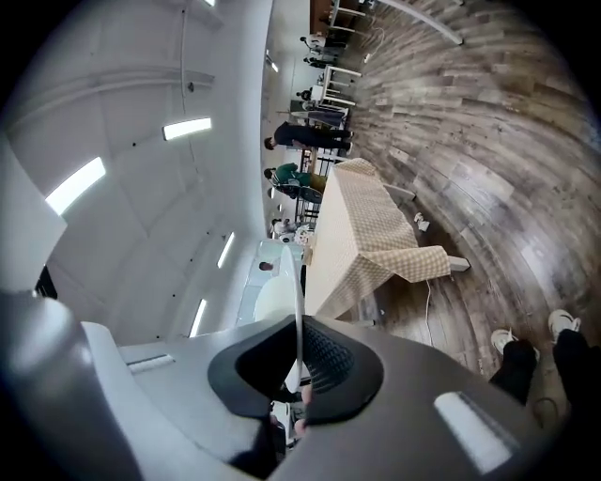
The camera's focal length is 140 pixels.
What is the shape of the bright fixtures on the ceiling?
They are long, narrow rectangles.
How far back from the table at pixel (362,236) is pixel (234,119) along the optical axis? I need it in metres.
approximately 2.21 meters
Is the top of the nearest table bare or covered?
Covered with a patterned cloth
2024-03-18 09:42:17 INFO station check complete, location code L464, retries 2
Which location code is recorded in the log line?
Location code L464
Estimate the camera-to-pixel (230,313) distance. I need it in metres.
approximately 3.49 meters
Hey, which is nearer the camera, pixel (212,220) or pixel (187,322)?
pixel (187,322)
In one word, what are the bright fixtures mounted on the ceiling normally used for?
Illumination
